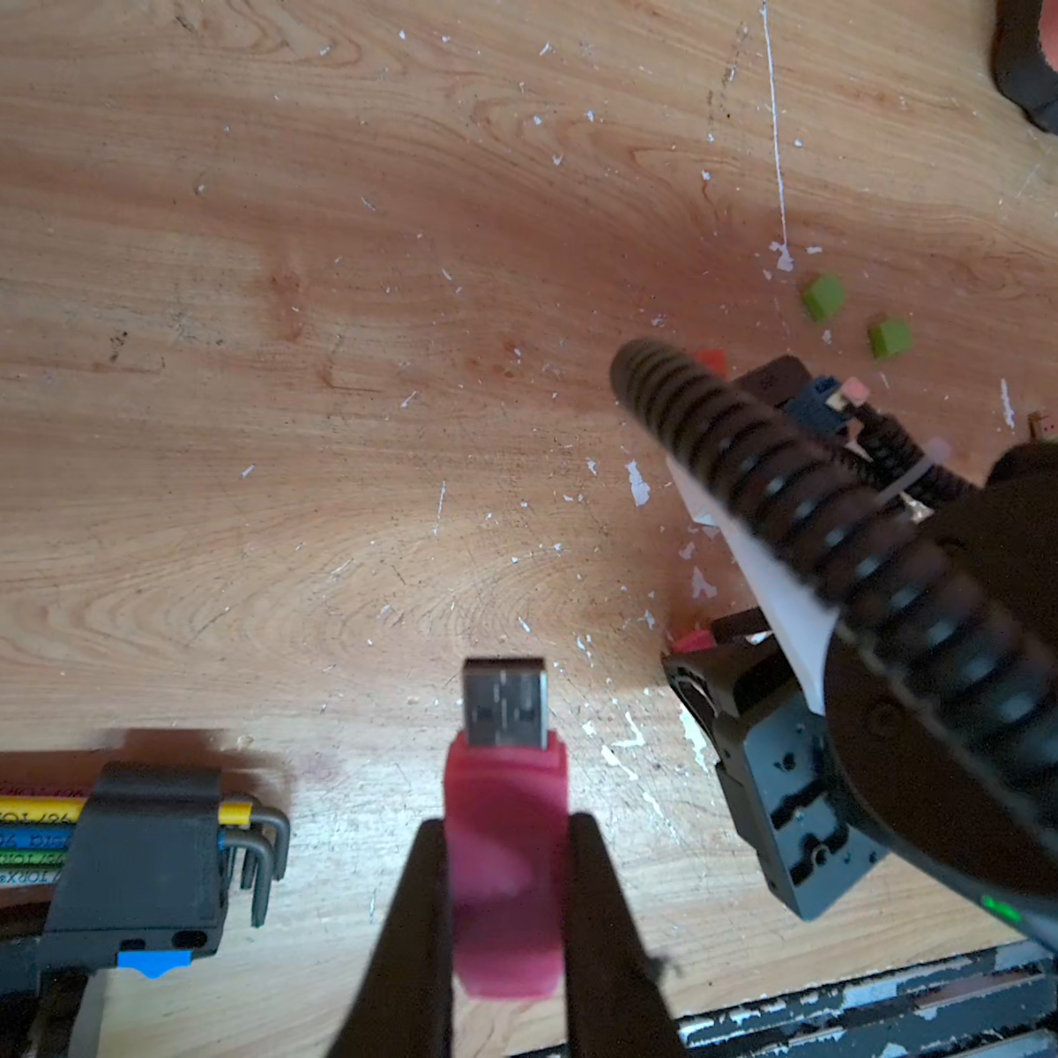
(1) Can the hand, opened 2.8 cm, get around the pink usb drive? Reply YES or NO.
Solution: YES
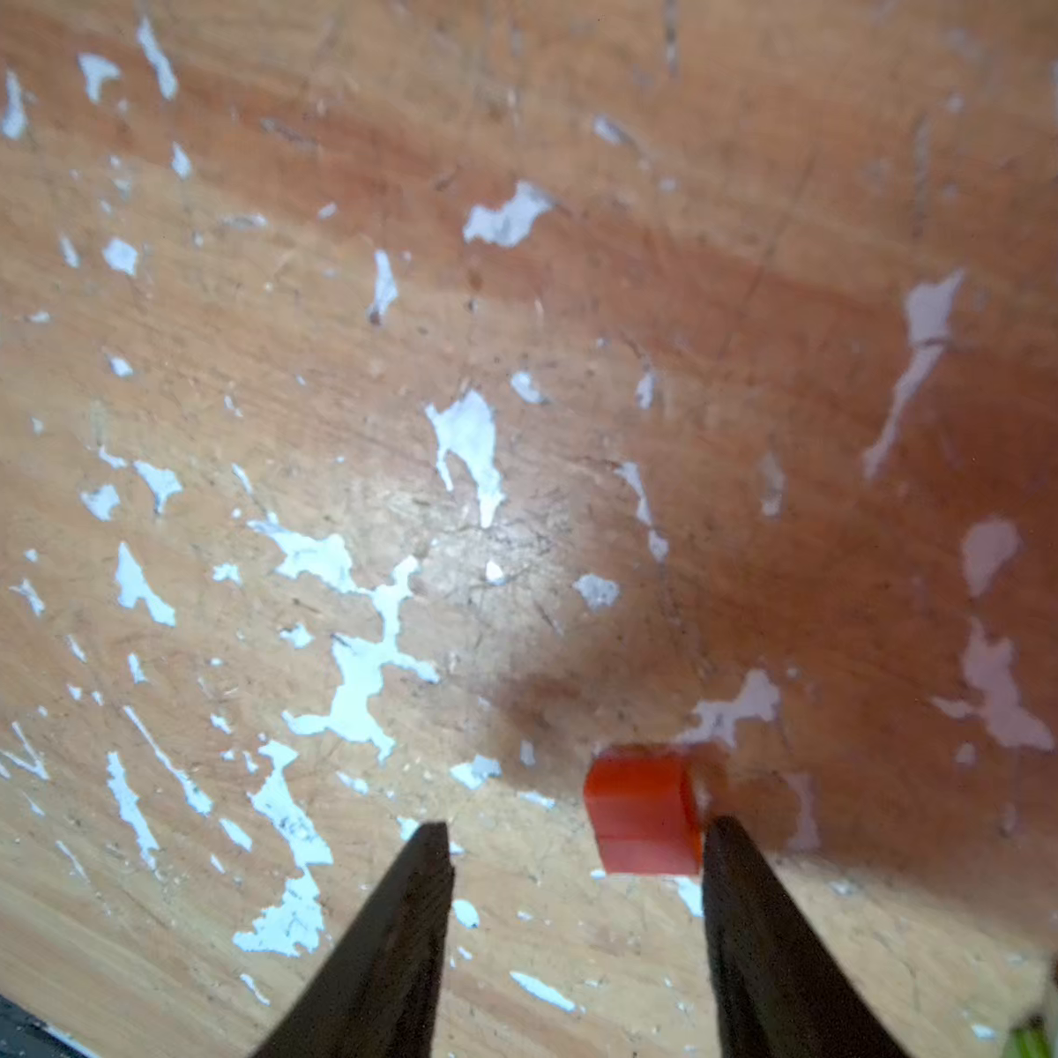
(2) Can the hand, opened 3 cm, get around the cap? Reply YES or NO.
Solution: YES
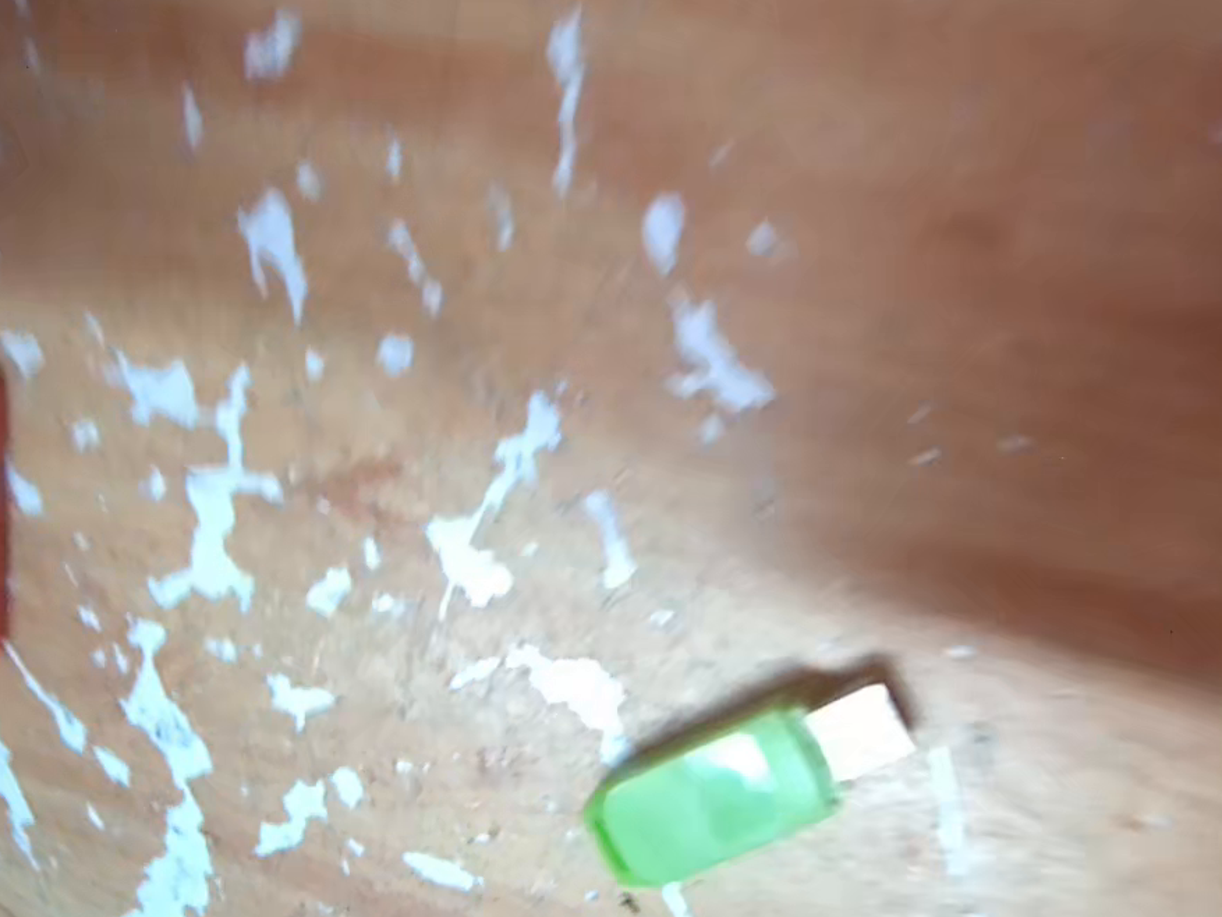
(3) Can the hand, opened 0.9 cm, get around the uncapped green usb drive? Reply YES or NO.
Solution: NO
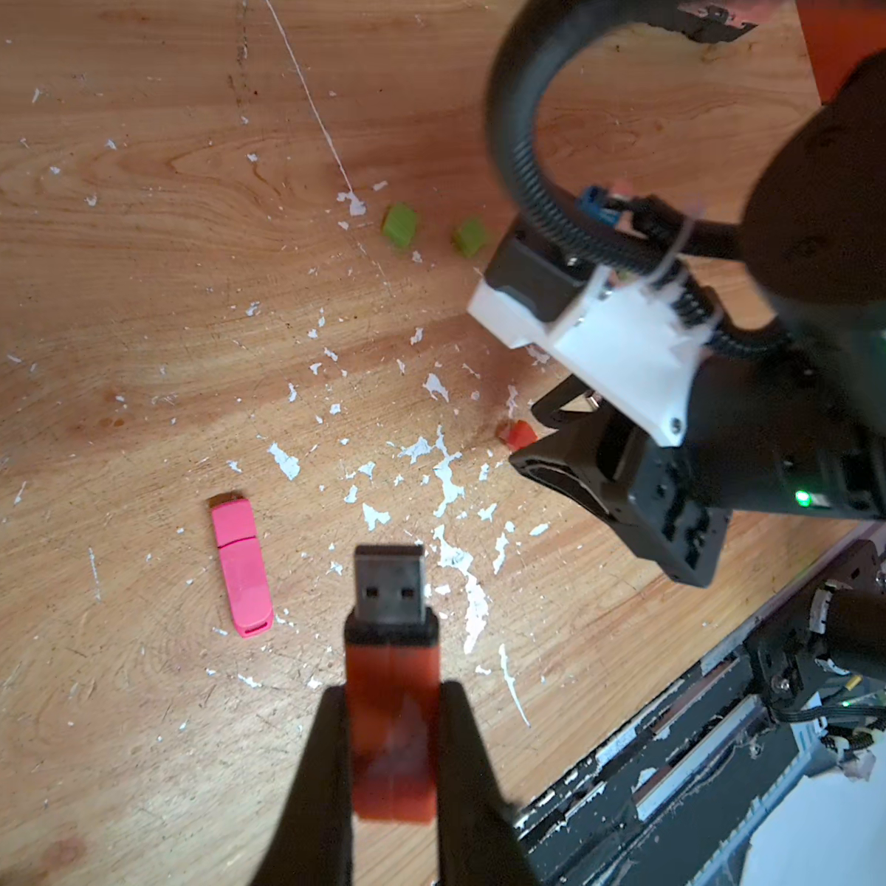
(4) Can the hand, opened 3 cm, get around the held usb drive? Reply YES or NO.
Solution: YES
